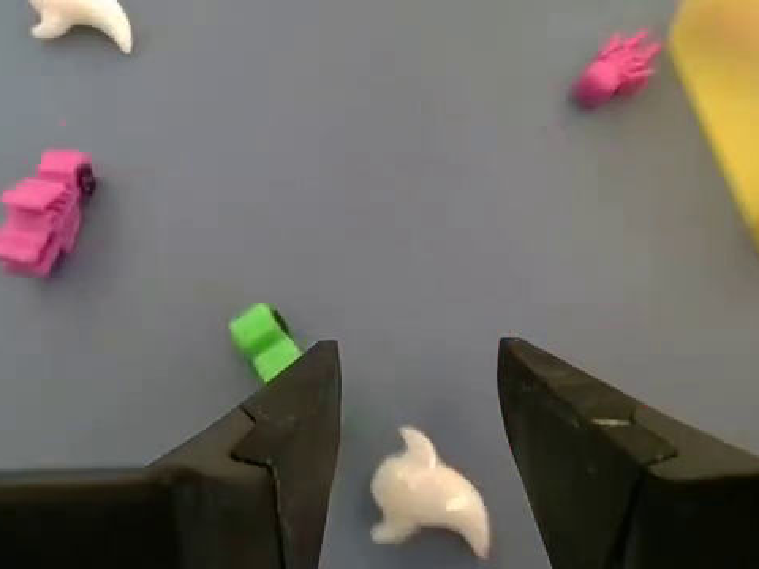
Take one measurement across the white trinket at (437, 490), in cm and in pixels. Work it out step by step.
Real size ≈ 2.6 cm
Endpoints: (370, 481), (481, 497)
Apparent size = sqrt((481 - 370)^2 + (497 - 481)^2) = 112 px
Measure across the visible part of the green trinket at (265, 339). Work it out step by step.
Real size ≈ 1.2 cm
Endpoints: (243, 355), (285, 326)
Apparent size = sqrt((285 - 243)^2 + (355 - 326)^2) = 51 px
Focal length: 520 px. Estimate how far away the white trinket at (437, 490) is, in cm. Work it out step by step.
Distance from the camera = focal length * real size / apparent size = 520 * 2.6 / 112 = 12.1 cm
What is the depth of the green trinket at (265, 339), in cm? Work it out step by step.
Distance from the camera = focal length * real size / apparent size = 520 * 1.2 / 51 = 12.2 cm
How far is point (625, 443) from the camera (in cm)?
6.4
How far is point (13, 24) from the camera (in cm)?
15.6
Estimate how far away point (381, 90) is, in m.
0.16
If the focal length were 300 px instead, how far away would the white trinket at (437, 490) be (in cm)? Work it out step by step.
Distance from the camera = focal length * real size / apparent size = 300 * 2.6 / 112 = 7.0 cm
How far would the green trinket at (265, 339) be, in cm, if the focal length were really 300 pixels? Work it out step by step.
Distance from the camera = focal length * real size / apparent size = 300 * 1.2 / 51 = 7.1 cm
